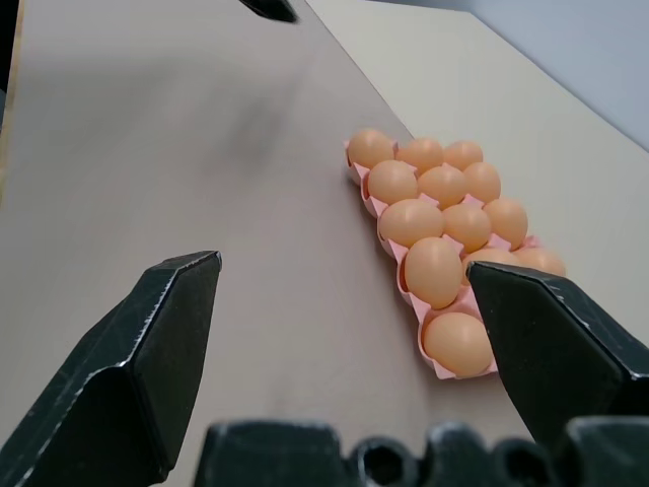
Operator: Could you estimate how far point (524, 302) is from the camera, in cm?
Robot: I'd estimate 7.9 cm.
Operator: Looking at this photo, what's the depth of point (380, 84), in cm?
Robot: The depth is 52.8 cm.
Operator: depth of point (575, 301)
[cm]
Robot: Somewhere near 6.9 cm.
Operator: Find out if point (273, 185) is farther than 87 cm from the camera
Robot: no
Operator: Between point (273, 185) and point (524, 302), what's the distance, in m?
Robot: Approximately 0.287 m.
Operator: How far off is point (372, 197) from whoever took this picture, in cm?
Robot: Point (372, 197) sits about 32.0 cm away.
